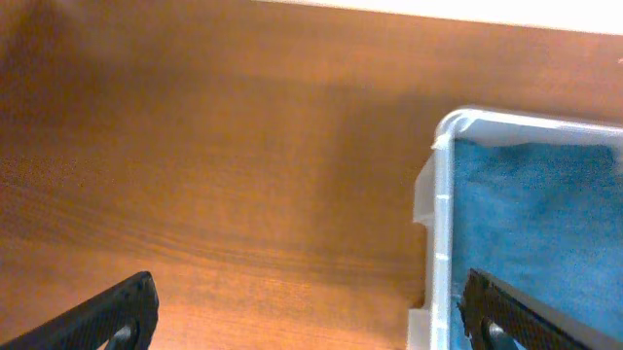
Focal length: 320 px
The distance from the fingertips to the blue garment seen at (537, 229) is 10.6 inches.
Along the gripper's pointing direction, the container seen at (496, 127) lies ahead of the fingertips by 8.3 inches.
Relative to the gripper, the container is on the right.
